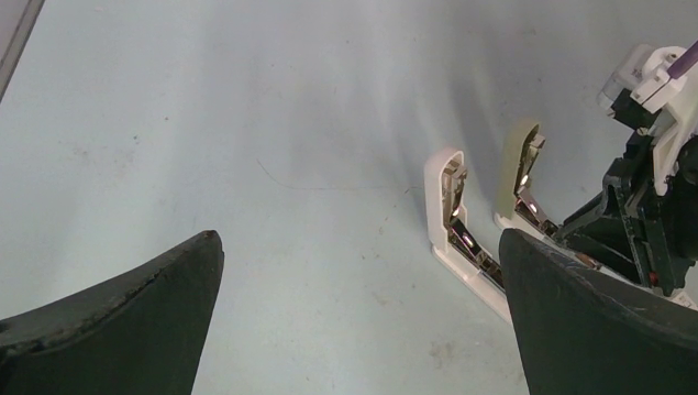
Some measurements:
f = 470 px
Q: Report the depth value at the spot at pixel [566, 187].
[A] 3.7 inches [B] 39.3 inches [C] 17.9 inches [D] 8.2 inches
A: [C]
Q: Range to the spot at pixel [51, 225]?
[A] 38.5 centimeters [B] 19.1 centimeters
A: [A]
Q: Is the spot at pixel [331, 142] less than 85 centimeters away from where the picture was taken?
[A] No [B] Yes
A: [B]
